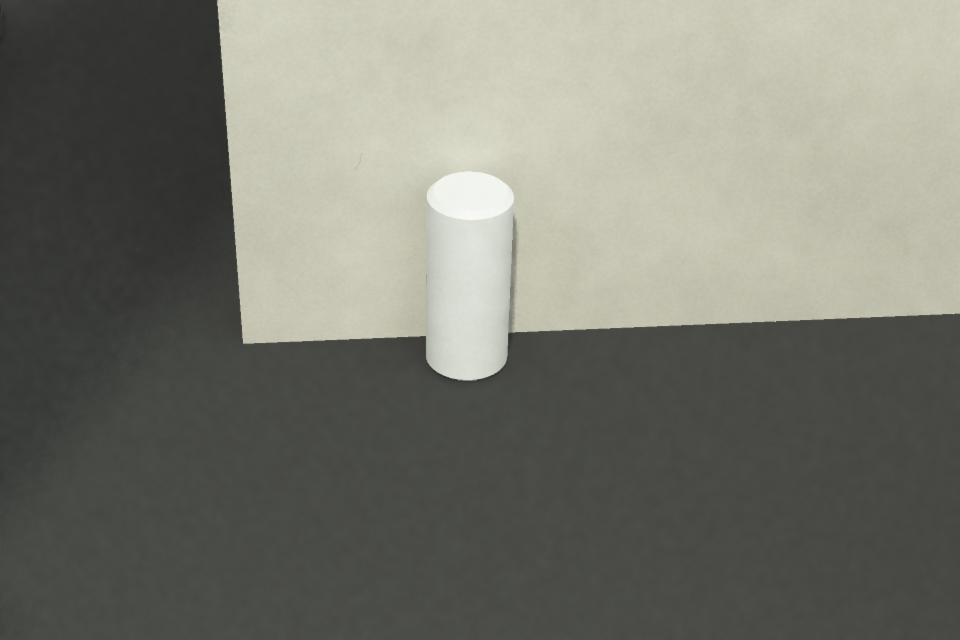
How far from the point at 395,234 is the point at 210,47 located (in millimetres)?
156

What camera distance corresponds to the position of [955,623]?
1.001ft

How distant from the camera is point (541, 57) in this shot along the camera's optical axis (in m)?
0.335

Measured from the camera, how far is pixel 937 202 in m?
0.366

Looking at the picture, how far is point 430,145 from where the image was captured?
34.4cm

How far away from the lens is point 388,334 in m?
0.372

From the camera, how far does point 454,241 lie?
338 millimetres

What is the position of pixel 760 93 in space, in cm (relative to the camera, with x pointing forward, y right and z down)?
(34.5, 5.9, -4.7)

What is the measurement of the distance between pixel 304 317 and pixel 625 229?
0.242 ft

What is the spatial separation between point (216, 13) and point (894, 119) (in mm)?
234

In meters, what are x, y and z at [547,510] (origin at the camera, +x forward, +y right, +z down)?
(0.327, 0.013, 0.038)

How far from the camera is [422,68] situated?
33.4cm

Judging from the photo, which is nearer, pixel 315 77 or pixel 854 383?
pixel 315 77

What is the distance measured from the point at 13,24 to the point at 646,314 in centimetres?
23.2

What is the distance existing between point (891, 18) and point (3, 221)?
21.7 centimetres

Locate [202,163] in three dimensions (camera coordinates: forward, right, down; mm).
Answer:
(433, -73, -41)

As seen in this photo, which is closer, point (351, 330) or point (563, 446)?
point (563, 446)

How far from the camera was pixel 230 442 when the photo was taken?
342 millimetres

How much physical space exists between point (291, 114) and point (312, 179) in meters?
0.016

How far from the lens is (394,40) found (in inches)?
12.97
